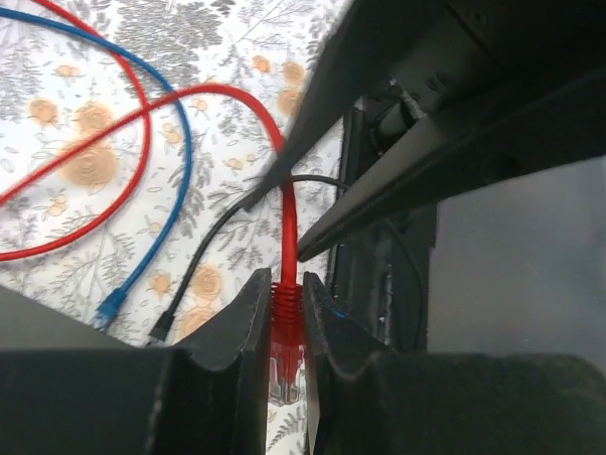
Question: How far back from the lens is the plug at 288,338, in m? Tell me briefly.
Answer: It's 0.136 meters away.

Question: Camera-to-spot at 214,132 range, in m? Tell me briefly.
Answer: Roughly 0.387 meters.

Question: Using depth, how far is the spot at 142,109 from the plug at 288,338, in m? Tell me briefly.
Answer: roughly 0.300 meters

Question: Say how far the spot at 272,111 is from the spot at 214,132. Use m. Tell me briefly.
Answer: Looks like 0.072 meters.

Question: farther from camera: the spot at 42,31 or the spot at 456,364? Tell me briefly.
Answer: The spot at 42,31 is the more distant one.

Question: Tell me the distance from the camera to the spot at 142,109. Use m. Tell me briefly.
Answer: 0.355 meters, roughly.

Question: I'd like the distance from the camera to the spot at 490,246. Use m. Tell me briefly.
Answer: 0.521 meters, roughly.

Question: The spot at 272,111 — depth, in m? Tell me briefly.
Answer: Its depth is about 0.423 meters.

